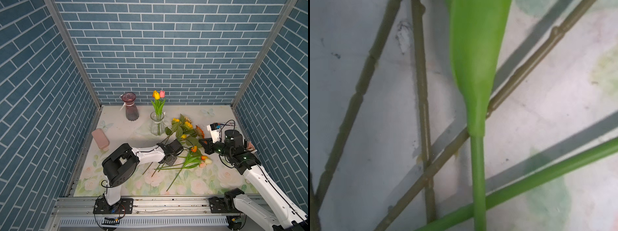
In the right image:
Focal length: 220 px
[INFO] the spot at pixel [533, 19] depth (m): 0.083
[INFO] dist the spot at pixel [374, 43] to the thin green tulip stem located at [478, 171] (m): 0.066
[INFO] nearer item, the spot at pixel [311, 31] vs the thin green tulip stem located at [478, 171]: thin green tulip stem located at [478, 171]
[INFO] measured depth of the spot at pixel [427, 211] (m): 0.094
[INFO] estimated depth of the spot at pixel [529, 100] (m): 0.085
